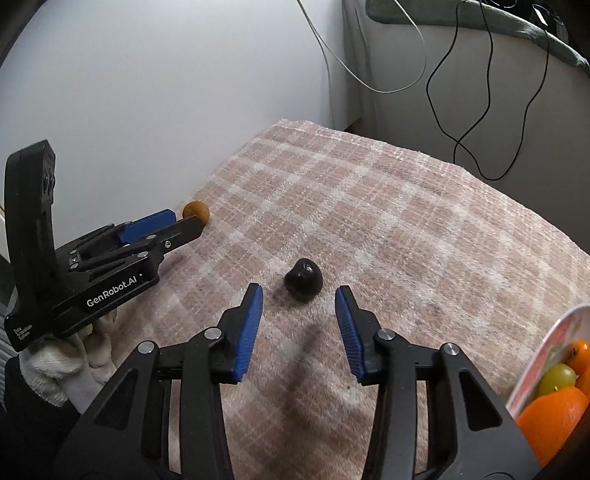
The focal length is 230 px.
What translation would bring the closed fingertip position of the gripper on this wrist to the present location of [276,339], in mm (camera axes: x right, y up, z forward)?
(-14, -30, 3)

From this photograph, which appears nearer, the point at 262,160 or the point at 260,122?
the point at 262,160

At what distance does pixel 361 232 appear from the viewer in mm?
162

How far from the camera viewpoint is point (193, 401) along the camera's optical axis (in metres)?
0.044

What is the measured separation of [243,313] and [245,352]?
1.9 centimetres

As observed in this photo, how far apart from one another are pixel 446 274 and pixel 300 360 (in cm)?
10.9

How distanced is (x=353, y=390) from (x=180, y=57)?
1.099ft

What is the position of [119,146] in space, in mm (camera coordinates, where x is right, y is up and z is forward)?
(-188, 92, 173)

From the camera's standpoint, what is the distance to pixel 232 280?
16.4 cm

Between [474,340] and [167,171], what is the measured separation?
0.328 metres

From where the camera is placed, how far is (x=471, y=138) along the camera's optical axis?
0.316 m

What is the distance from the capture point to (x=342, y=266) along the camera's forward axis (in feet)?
0.495

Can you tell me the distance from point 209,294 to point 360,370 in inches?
5.16

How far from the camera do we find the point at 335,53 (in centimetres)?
33.2

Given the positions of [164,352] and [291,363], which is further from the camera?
[291,363]

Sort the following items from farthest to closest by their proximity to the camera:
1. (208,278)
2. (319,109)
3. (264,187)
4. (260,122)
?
(319,109), (260,122), (264,187), (208,278)

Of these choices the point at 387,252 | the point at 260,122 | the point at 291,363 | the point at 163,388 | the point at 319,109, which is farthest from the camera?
the point at 319,109

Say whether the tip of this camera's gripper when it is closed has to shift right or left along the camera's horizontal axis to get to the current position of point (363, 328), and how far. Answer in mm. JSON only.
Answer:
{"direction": "right", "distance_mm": 25}

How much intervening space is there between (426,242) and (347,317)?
0.299ft

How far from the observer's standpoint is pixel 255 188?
0.714ft

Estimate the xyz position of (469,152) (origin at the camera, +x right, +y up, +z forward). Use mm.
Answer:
(349, 162, 336)

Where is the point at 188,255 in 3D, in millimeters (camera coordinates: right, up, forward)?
(-99, -20, 191)

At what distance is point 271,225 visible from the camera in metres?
0.186

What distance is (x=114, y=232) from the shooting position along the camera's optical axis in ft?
0.494

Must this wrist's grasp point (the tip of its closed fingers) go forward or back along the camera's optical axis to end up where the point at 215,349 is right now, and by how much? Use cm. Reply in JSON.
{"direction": "back", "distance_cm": 6.1}

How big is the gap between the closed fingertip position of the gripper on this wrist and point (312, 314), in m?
0.019
